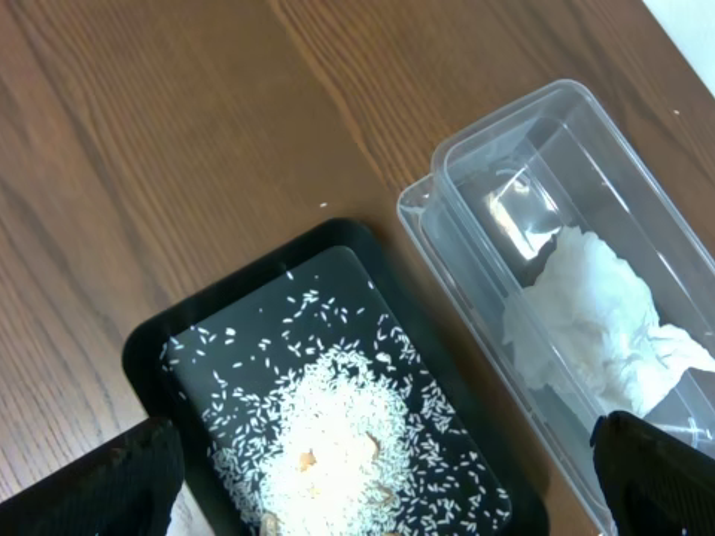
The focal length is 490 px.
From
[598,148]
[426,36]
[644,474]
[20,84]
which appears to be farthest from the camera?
[426,36]

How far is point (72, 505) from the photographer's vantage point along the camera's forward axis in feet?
0.228

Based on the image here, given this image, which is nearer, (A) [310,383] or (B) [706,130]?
(A) [310,383]

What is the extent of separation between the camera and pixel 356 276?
38.9cm

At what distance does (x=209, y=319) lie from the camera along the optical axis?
368mm

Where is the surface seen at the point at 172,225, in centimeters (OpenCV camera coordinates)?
(-14.4, -3.3, 38.5)

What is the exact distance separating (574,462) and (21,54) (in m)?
0.548

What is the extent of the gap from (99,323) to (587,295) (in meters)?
0.370

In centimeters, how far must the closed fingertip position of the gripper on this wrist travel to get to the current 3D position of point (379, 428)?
28.1

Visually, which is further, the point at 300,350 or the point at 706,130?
the point at 706,130

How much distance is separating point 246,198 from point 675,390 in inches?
15.18

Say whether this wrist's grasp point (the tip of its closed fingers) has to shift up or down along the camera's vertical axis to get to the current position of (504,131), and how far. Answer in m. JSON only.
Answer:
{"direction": "up", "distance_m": 0.133}

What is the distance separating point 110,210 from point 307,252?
0.154 meters

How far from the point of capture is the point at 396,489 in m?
0.354

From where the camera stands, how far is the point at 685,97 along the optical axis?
473 mm

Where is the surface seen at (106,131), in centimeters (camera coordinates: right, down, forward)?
(-20.0, -10.9, 39.7)

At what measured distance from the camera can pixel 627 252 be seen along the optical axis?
37.1 centimetres

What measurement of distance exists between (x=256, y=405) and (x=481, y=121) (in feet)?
0.840

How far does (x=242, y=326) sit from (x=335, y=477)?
13.0 centimetres

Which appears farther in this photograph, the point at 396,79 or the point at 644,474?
the point at 396,79

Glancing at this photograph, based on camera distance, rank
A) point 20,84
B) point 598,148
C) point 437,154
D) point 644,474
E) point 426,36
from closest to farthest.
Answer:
point 644,474 < point 437,154 < point 598,148 < point 20,84 < point 426,36

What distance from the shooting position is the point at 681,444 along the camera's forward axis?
7.3 centimetres

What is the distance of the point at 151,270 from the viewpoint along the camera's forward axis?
375mm

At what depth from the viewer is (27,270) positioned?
36.5cm

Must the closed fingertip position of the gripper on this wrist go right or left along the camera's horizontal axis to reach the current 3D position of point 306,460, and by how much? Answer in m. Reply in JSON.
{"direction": "left", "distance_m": 0.041}

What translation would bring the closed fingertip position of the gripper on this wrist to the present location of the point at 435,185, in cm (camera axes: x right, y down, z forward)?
(4.6, -8.7, 21.4)

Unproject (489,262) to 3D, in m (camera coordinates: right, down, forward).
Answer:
(0.088, -0.003, 0.317)
